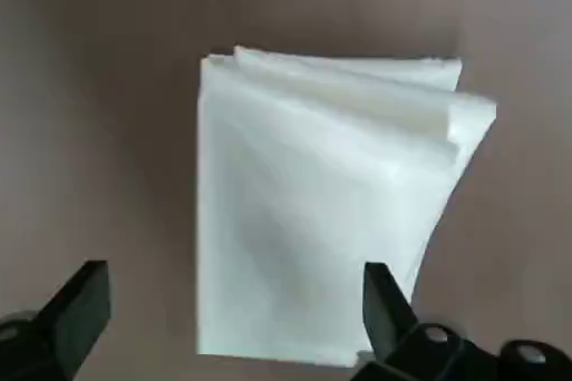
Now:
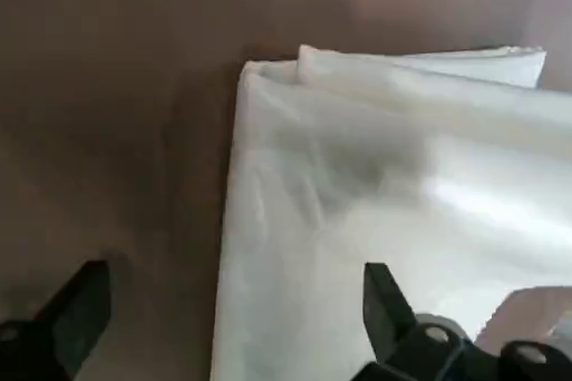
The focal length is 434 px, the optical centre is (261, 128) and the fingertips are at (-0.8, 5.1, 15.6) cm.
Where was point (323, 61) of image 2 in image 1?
[250, 57]
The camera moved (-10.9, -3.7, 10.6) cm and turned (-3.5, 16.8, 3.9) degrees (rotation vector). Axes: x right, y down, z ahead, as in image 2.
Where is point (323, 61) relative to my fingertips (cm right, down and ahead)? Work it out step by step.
Same point in image 1: (250, 57)
Lens distortion: small
Without the rotation = (250, 57) rotated by (3.5, -16.8, -3.9) degrees = (111, 30)
Shift in x = 111 - 323 = -212 px
Pixels from centre = 111 - 261 = -150 px
Depth = (focal length × move right - pixels from centre × move ahead) / shift = (434 × (-10.9) - (-150) × 10.6) / (-212) = (-4730.6 - (-1590)) / (-212) = -3140.6 / (-212) = 14.8 cm
Right of the camera = (x - centre x) × depth / focal length = (323 - 261) × 14.8 / 434 = 2.1 cm
Down from the camera = (y - centre y) × depth / focal length = (61 - 128) × 14.8 / 434 = -2.3 cm
Offset = (right, down, depth) - fingertips = (2.1, -2.3, 14.8) - (-0.8, 5.1, 15.6) = (2.9, -7.4, -0.8) cm
Between the fingers? no
